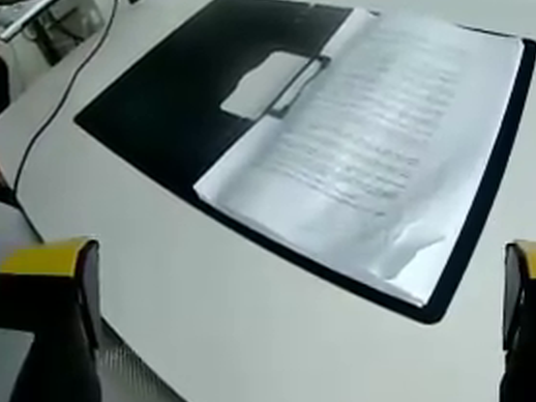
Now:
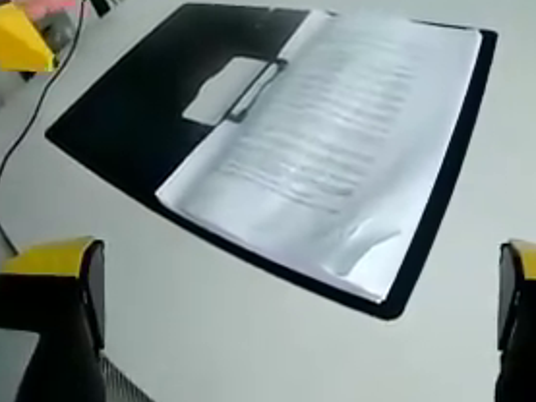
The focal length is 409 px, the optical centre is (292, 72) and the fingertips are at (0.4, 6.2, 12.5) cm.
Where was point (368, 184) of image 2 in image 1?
[413, 187]
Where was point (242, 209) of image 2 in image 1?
[286, 207]
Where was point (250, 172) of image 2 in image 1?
[294, 170]
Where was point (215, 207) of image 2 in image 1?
[257, 204]
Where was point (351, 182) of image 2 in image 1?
[396, 185]
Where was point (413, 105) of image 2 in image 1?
[456, 110]
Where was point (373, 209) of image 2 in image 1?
[418, 212]
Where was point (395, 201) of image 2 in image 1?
[440, 206]
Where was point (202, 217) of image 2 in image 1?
[243, 213]
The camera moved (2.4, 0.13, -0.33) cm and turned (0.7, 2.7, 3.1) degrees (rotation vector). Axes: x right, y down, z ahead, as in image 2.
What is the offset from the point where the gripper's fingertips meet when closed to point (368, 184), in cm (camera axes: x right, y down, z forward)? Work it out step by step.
Match in image 1: (413, 187)
Lens distortion: too large to triangulate
Depth by eye ~ 29.2 cm
Right of the camera ~ 5.7 cm
Down from the camera ~ 8.4 cm
From the fingertips = (right, down, depth) - fingertips = (5.7, 8.4, 29.2) - (0.4, 6.2, 12.5) = (5.3, 2.2, 16.7) cm
Would the fingertips close on that exact spot? no
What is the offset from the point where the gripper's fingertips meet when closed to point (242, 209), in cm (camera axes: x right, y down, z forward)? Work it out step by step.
Match in image 1: (286, 207)
Lens distortion: small
Corrected for the turn = (286, 207) rotated by (-0.7, -2.7, -3.1) degrees = (274, 213)
Parallax in x = 274 - 242 = 32 px
Pixels from centre = 274 - 292 = -18 px
Depth = (focal length * move right - pixels from centre * move ahead) / parallax = (409 * 2.4 - (-18) * (-0.33)) / 32 = (981.6 - 5.94) / 32 = 975.66 / 32 = 30.5 cm
Right of the camera ~ -3.8 cm
Down from the camera ~ 10.7 cm
From the fingertips = (right, down, depth) - fingertips = (-3.8, 10.7, 30.5) - (0.4, 6.2, 12.5) = (-4.2, 4.5, 18.0) cm
Would the fingertips close on that exact spot? no
